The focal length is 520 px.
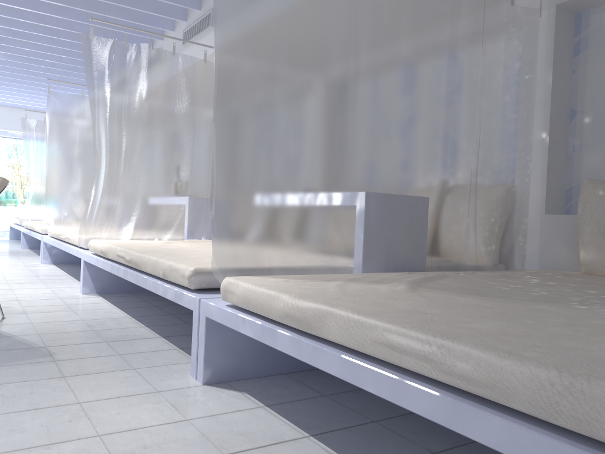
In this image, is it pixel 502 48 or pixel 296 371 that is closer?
pixel 296 371

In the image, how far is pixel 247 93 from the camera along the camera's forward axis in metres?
2.00

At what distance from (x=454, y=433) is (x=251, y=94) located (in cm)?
136

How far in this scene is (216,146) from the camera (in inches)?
76.4

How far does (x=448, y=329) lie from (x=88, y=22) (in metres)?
5.31

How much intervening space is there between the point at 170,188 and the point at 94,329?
5.52 ft

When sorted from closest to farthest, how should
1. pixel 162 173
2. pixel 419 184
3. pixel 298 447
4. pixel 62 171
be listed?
pixel 298 447, pixel 419 184, pixel 162 173, pixel 62 171

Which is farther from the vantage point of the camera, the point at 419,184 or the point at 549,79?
the point at 549,79

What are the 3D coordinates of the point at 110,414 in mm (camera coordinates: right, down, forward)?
(-575, 559, 1566)

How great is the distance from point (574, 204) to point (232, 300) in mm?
2259

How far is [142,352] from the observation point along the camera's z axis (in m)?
2.27

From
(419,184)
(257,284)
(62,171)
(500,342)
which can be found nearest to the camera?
(500,342)

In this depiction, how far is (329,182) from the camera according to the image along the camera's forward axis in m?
2.22

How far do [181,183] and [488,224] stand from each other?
2.38m

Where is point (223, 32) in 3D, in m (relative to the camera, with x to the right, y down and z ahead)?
(-0.29, -0.71, 1.91)

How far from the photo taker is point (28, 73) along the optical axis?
7.41 m

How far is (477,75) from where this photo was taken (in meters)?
2.72

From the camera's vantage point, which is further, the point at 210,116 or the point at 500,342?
the point at 210,116

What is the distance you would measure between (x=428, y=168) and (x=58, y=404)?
1.87 m

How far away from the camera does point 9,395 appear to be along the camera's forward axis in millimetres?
1677

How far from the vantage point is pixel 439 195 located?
2634mm

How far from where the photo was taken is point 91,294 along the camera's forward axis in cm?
376

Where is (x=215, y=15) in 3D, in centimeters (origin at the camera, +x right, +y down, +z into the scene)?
(-31, -76, 189)
